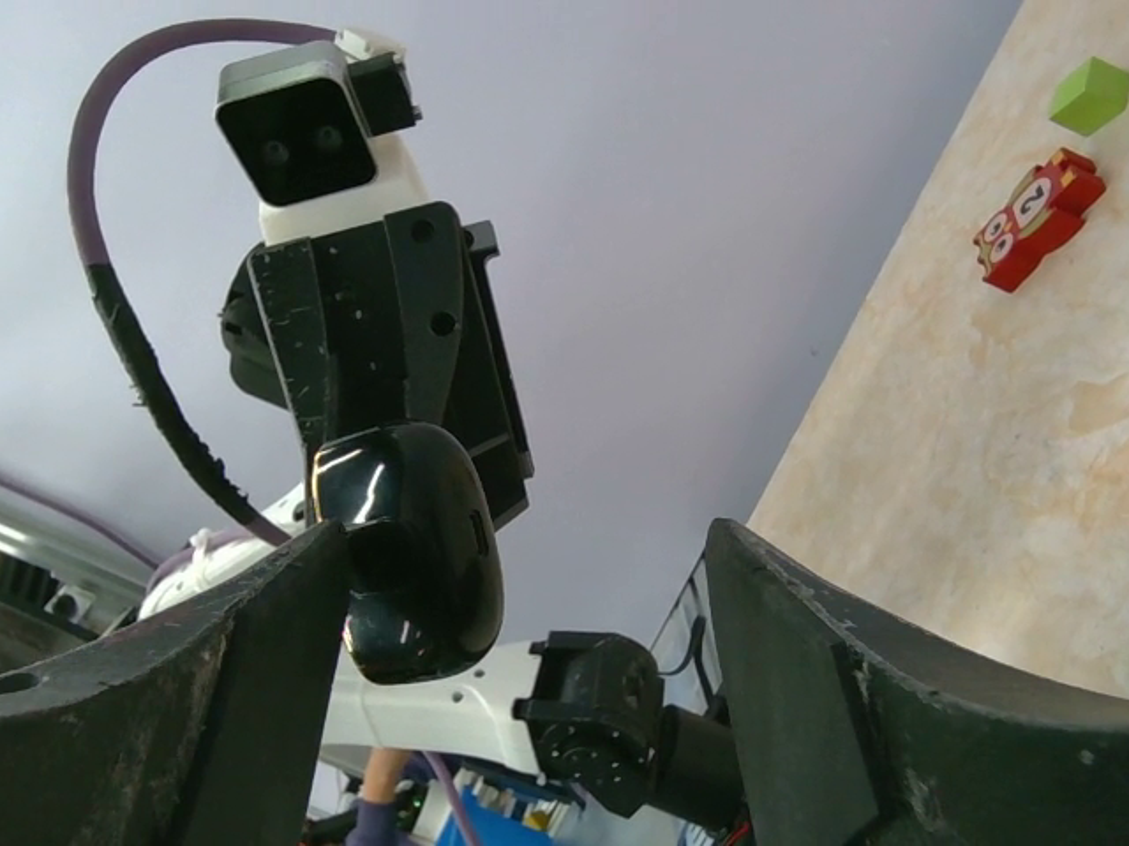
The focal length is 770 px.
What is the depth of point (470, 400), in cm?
24.6
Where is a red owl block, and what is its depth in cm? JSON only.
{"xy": [1062, 185], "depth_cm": 39.5}
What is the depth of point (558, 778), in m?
0.446
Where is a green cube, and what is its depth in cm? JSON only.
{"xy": [1092, 92], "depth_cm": 40.3}
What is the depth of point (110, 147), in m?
0.696
